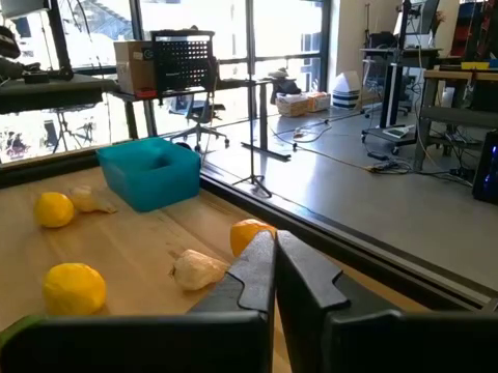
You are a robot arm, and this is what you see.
From fingertips to the yellow lemon near (73, 284), what's the distance in cm? No need to be exact. Tell me briefly.
26 centimeters.
After going 20 centimeters forward, am I still short of the blue basket near (156, 179)?
Yep.
Side offset from my fingertips to the blue basket near (156, 179) in cm? No need to be exact. Tell me briefly.
Just about 14 centimeters left.
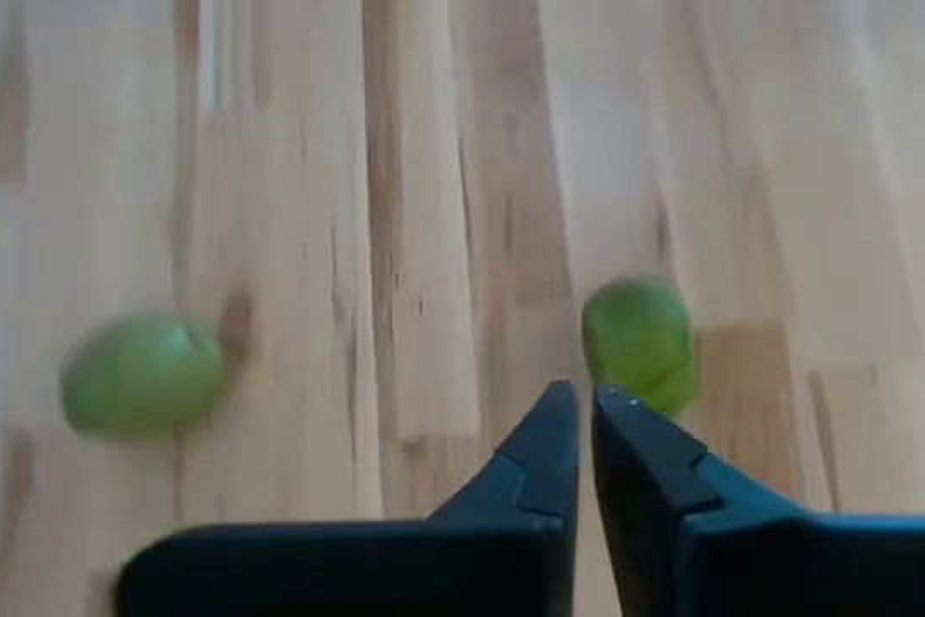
From fingertips to the dull green oval fruit near (143, 376), what's the distance in cm? No need to be exact. Tell me briefly.
19 centimeters.
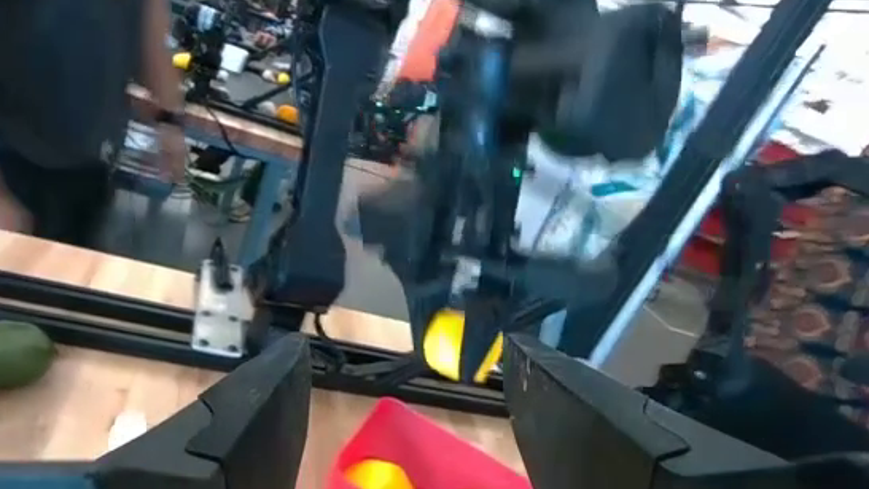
From fingertips to the lemon near (374, 475), what's the distance in cm? No need to be exact. Tell me briefly.
36 centimeters.
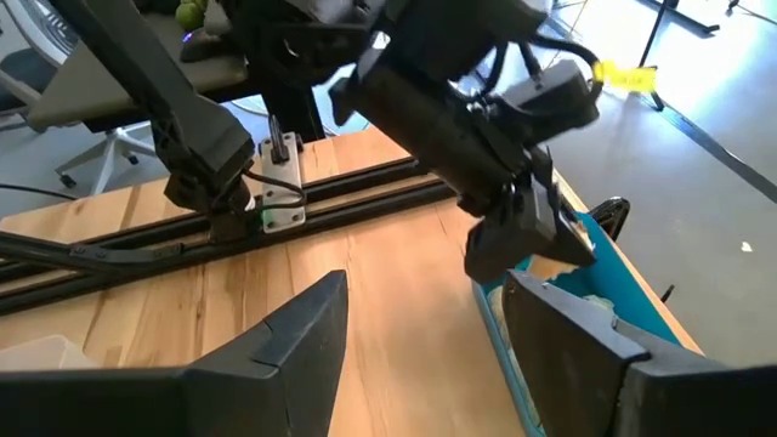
From fingertips to the blue basket near (605, 279), what's the distance in cm? No need to be exact. Tell me briefly.
32 centimeters.
